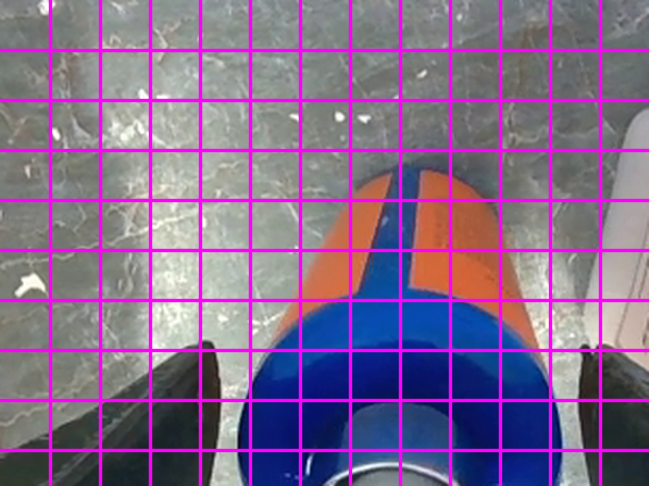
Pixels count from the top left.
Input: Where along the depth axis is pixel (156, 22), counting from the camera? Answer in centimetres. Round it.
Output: Roughly 26 cm
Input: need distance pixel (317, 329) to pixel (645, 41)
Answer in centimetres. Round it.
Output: Roughly 16 cm
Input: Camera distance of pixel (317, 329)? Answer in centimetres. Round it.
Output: Roughly 14 cm
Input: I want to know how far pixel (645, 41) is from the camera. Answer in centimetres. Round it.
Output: Roughly 24 cm
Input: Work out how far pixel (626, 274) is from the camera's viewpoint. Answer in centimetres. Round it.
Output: Roughly 21 cm
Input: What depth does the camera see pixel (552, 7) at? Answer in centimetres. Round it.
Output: Roughly 24 cm
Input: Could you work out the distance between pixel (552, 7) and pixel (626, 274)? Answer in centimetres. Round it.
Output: Roughly 8 cm
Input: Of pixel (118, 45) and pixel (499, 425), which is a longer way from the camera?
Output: Pixel (118, 45)
